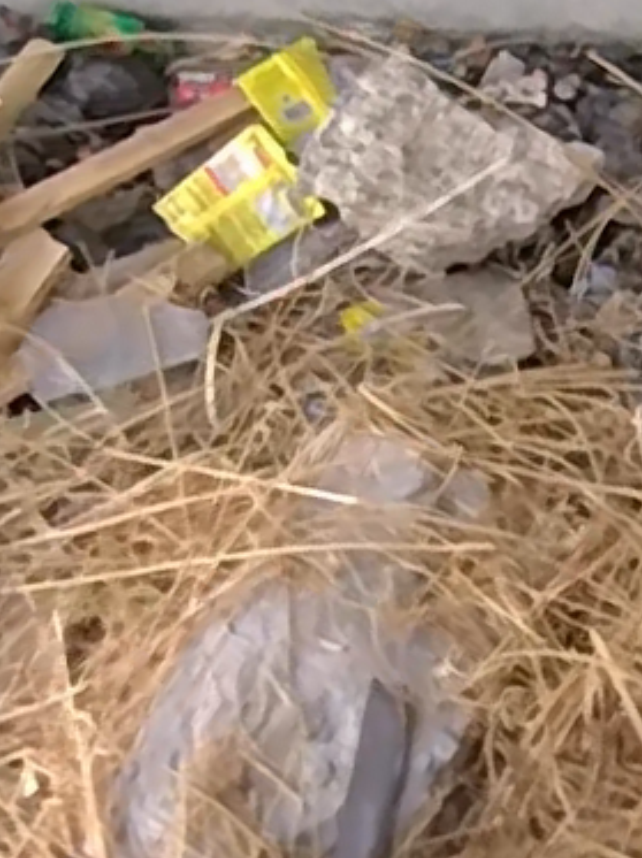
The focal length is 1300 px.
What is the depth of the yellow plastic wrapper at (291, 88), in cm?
122.3
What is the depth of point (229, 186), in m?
1.15
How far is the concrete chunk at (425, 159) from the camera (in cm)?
112.7
